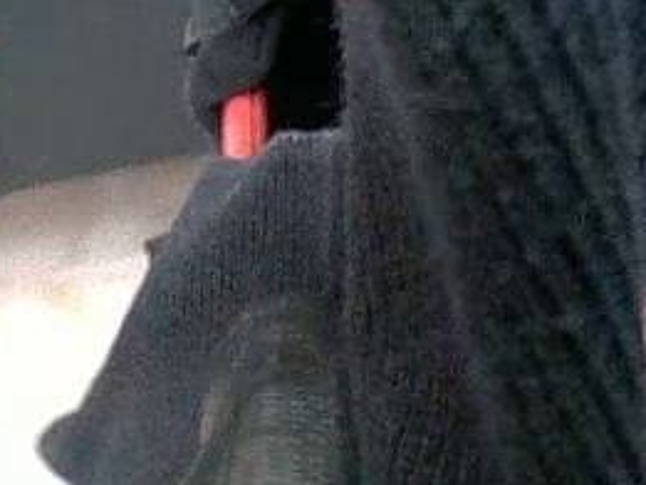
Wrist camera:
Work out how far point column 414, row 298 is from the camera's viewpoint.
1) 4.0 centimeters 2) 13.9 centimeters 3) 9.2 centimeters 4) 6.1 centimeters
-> 4
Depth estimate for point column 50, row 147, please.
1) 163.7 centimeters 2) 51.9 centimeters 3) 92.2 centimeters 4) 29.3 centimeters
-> 3
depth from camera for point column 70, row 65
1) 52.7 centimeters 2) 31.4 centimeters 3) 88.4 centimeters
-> 3
